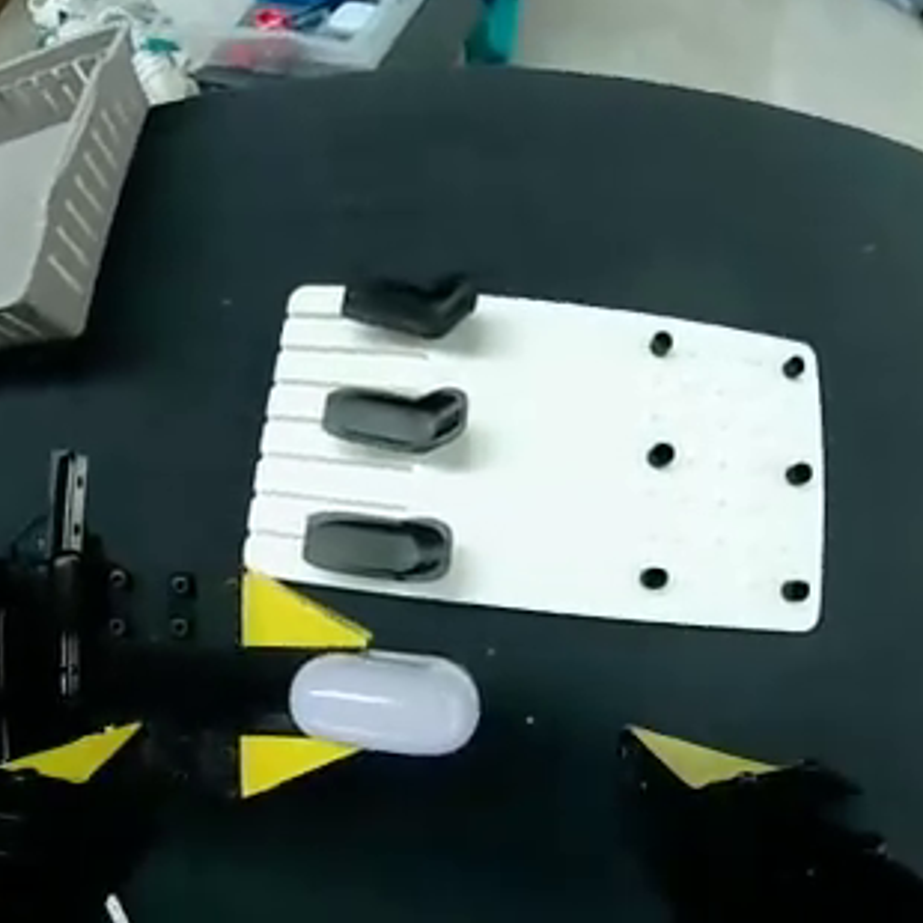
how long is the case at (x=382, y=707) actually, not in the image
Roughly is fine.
2 inches
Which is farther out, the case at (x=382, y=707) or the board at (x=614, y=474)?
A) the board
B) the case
A) the board
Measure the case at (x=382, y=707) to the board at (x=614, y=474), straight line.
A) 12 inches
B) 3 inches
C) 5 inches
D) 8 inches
D) 8 inches
